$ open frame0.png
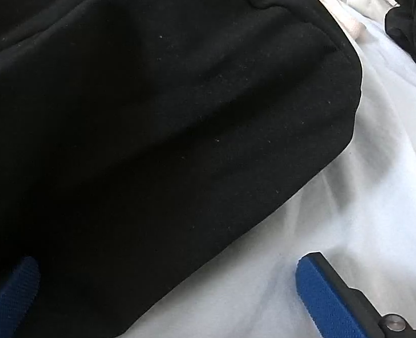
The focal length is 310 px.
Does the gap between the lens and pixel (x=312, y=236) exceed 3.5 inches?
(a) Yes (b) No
(a) Yes

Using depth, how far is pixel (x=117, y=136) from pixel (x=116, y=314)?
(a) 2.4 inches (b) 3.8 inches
(a) 2.4 inches

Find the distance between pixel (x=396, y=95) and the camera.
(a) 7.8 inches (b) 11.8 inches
(a) 7.8 inches

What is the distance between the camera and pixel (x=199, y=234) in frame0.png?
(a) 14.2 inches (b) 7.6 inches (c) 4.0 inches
(c) 4.0 inches

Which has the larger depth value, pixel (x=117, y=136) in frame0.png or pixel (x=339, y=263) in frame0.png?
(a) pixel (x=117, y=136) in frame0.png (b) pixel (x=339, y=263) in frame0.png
(b) pixel (x=339, y=263) in frame0.png

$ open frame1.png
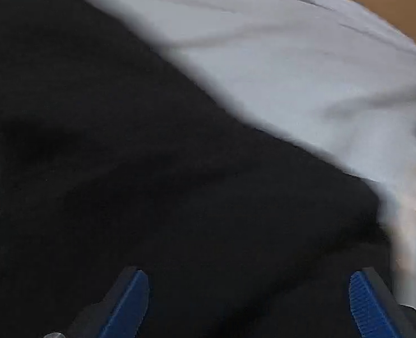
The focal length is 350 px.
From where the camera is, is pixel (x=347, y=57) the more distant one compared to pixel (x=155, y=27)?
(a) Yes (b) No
(a) Yes

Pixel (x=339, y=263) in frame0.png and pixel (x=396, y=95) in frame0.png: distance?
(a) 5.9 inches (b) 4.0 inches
(a) 5.9 inches

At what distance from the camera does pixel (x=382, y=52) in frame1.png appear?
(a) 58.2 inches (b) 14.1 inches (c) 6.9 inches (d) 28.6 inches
(d) 28.6 inches

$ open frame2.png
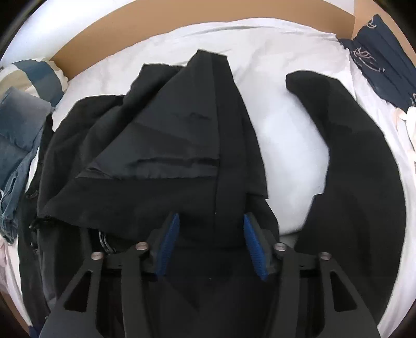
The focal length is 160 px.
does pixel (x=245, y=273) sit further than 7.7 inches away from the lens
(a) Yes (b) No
(b) No

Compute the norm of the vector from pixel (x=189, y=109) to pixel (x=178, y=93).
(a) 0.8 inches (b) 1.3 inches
(a) 0.8 inches

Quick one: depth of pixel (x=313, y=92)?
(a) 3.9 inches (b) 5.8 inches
(b) 5.8 inches

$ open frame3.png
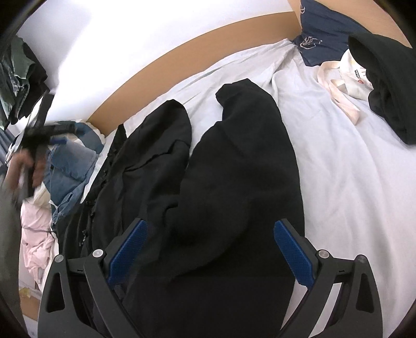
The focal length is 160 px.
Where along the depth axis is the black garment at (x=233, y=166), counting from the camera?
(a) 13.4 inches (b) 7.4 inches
(b) 7.4 inches

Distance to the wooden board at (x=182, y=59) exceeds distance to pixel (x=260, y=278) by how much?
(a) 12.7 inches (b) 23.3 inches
(b) 23.3 inches

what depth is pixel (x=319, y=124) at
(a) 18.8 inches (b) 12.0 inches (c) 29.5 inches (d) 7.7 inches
(d) 7.7 inches

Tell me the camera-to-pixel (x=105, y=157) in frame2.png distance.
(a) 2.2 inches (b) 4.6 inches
(b) 4.6 inches

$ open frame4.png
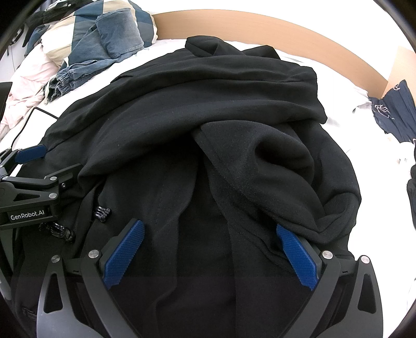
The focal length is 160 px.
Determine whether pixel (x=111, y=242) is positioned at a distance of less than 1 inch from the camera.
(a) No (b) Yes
(a) No

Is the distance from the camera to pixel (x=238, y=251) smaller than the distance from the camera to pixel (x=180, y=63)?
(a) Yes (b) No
(a) Yes

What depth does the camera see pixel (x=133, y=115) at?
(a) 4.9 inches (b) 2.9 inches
(a) 4.9 inches

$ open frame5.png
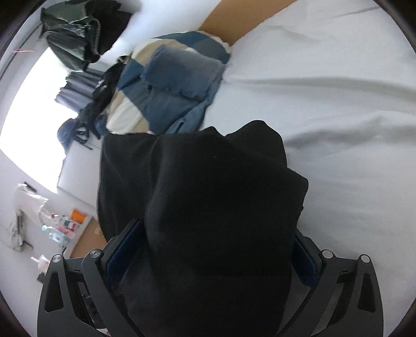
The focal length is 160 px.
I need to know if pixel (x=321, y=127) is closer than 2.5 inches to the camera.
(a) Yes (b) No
(b) No

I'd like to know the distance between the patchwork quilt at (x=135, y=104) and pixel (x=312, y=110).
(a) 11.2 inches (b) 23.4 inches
(b) 23.4 inches

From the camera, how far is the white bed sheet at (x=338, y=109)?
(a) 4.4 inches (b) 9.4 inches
(a) 4.4 inches

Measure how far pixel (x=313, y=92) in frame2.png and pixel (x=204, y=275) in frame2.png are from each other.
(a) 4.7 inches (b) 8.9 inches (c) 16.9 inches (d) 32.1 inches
(b) 8.9 inches

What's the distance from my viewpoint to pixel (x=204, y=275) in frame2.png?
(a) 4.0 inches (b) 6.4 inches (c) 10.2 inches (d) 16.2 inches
(a) 4.0 inches

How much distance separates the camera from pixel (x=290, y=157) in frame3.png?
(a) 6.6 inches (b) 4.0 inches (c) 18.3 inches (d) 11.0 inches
(a) 6.6 inches

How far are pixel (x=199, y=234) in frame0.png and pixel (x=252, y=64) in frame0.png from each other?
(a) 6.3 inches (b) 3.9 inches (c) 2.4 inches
(c) 2.4 inches

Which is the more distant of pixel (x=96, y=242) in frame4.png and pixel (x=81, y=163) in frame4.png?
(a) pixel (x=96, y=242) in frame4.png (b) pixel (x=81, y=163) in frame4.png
(b) pixel (x=81, y=163) in frame4.png

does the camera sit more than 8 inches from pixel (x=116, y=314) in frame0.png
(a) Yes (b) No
(b) No

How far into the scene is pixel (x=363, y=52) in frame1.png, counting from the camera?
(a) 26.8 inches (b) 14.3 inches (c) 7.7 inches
(a) 26.8 inches

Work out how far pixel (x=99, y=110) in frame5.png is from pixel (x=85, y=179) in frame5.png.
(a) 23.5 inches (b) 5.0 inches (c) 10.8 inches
(a) 23.5 inches

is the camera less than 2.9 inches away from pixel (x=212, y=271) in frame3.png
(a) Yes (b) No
(b) No

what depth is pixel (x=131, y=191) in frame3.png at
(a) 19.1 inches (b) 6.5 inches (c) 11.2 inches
(c) 11.2 inches

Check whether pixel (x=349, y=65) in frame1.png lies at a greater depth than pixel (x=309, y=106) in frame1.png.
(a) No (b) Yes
(b) Yes

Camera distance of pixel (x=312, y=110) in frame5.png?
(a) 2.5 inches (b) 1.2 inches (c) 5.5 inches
(c) 5.5 inches

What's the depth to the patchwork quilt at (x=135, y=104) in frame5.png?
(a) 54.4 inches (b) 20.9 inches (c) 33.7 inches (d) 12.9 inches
(b) 20.9 inches

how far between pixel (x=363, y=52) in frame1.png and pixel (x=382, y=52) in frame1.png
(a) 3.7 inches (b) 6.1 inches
(a) 3.7 inches

